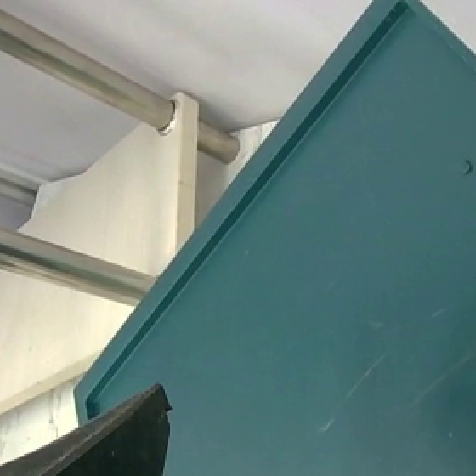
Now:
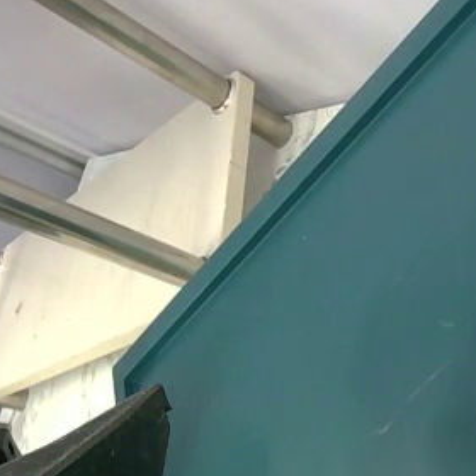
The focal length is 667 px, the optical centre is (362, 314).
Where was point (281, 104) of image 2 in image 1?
[226, 122]
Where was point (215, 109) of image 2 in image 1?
[160, 131]
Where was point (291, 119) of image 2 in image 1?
[237, 136]
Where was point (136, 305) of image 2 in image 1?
[95, 328]
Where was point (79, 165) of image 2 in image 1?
[31, 192]
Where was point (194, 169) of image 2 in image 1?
[144, 190]
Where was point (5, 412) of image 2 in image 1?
out of view
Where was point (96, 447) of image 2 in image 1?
on the gripper
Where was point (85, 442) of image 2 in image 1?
on the gripper
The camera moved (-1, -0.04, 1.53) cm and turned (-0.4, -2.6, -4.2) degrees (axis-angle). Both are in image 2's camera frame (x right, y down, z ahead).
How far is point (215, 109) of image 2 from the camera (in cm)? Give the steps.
In image 1: (160, 131)
Lens distortion: small
Corrected for the turn = (160, 131) rotated by (0.4, 2.6, 4.2) degrees = (206, 115)
Parallax in x = 206 - 215 = -9 px, too small to triangulate
Estimated depth ≈ 53.4 cm
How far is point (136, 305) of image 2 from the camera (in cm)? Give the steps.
In image 1: (95, 328)
Lens distortion: small
Corrected for the turn = (95, 328) rotated by (0.4, 2.6, 4.2) degrees = (129, 305)
Parallax in x = 129 - 136 = -7 px, too small to triangulate
Estimated depth ≈ 52.6 cm
